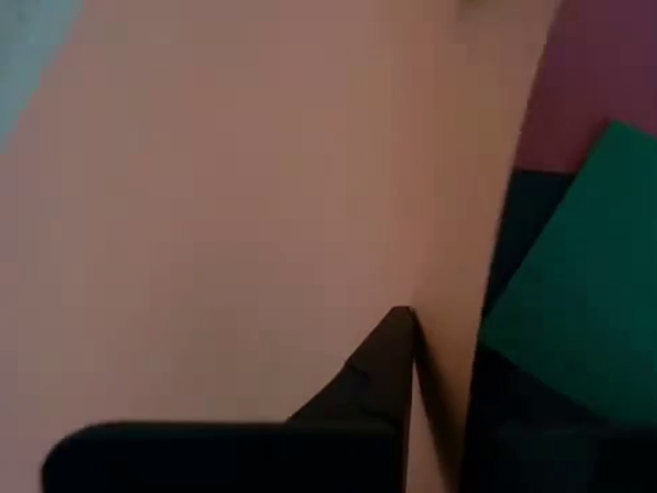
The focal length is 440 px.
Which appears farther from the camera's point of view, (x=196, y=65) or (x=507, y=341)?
(x=196, y=65)

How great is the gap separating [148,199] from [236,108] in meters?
0.047

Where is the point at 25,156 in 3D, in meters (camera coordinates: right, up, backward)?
(-0.122, 0.036, -0.190)

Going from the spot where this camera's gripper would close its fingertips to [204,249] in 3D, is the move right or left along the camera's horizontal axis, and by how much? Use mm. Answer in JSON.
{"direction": "left", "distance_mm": 65}

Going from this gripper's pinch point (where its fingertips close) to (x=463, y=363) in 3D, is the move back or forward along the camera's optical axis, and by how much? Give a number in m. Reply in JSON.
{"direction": "back", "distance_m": 0.036}

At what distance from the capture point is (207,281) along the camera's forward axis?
0.164 metres

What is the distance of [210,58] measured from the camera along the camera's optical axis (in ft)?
0.576

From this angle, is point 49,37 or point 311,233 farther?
point 49,37

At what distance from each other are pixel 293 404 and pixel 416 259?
0.065 m

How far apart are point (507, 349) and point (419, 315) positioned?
60 millimetres

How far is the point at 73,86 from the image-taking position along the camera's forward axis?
188mm

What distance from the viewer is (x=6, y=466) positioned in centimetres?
17.8

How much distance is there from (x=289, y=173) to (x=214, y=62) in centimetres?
5.5

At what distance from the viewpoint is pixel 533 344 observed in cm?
14.0

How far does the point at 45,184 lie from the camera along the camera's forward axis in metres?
0.186

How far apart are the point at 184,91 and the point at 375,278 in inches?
4.07

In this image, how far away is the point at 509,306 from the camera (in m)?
0.143

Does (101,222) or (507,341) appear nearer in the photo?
(507,341)

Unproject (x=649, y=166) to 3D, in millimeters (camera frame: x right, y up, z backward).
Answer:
(107, 27, -137)

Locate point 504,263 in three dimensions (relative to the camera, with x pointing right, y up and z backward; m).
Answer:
(0.060, -0.006, -0.145)

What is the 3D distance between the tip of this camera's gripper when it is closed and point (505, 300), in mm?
52

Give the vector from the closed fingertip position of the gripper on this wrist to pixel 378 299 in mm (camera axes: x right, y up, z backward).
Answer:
(-4, 2, -42)

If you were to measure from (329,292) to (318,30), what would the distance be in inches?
3.86

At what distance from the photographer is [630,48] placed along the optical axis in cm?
14.2

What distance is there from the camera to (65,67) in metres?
0.191
